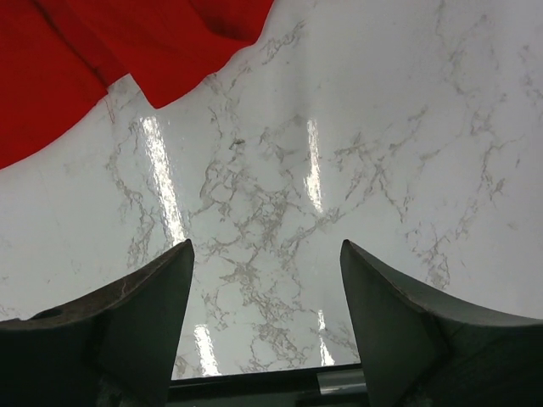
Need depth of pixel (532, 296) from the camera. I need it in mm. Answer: 303 mm
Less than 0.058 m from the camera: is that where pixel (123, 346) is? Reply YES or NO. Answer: NO
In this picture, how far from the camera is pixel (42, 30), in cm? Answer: 22.5 cm
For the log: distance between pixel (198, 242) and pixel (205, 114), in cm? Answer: 10.7 cm
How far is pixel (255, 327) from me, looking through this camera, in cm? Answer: 31.3 cm
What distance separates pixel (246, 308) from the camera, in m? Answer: 0.306 m
